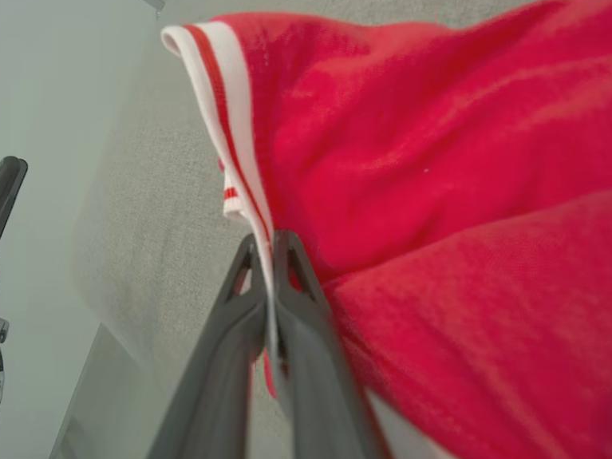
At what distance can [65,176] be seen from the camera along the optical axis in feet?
2.173

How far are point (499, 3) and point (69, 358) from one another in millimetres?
874

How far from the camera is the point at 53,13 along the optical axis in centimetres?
59.4

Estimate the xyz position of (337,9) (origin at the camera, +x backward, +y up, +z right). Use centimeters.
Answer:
(-25.0, 14.2, 2.1)

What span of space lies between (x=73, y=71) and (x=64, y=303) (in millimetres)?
436

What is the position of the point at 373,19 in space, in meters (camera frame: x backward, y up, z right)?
(-0.222, 0.119, 0.038)

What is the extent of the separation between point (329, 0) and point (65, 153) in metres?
0.598

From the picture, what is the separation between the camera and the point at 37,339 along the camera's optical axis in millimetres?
697

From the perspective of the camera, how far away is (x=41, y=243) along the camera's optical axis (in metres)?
0.661

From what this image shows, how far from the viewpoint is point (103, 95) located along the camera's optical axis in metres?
0.677

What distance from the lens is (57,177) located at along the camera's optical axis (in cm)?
65.5

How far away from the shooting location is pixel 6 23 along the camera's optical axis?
21.80 inches

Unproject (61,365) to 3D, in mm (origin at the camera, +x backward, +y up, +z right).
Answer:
(-740, -274, -487)

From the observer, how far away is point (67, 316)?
72.3cm

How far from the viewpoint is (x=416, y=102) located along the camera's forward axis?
13.8cm
